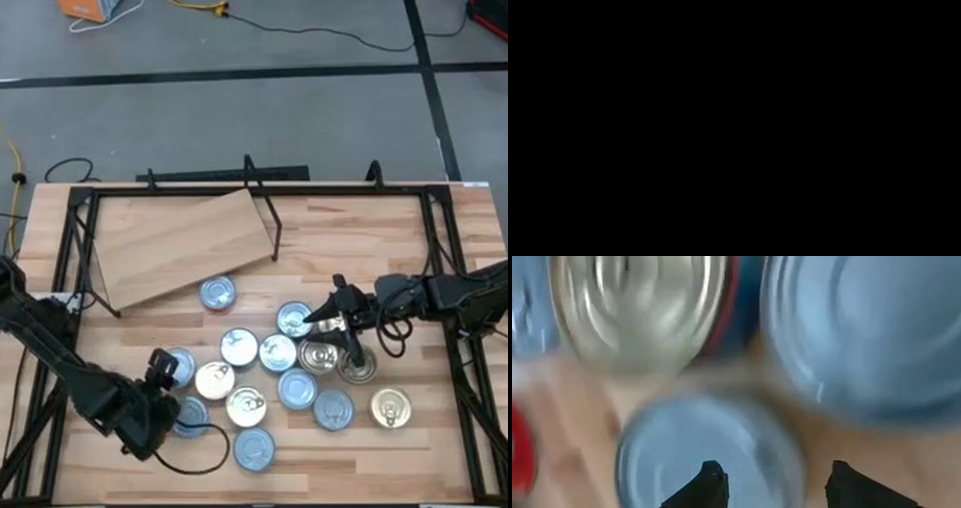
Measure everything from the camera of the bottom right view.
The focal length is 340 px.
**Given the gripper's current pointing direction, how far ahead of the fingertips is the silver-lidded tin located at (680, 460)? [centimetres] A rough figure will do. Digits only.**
3

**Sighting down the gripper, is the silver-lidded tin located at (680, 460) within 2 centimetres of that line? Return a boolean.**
False

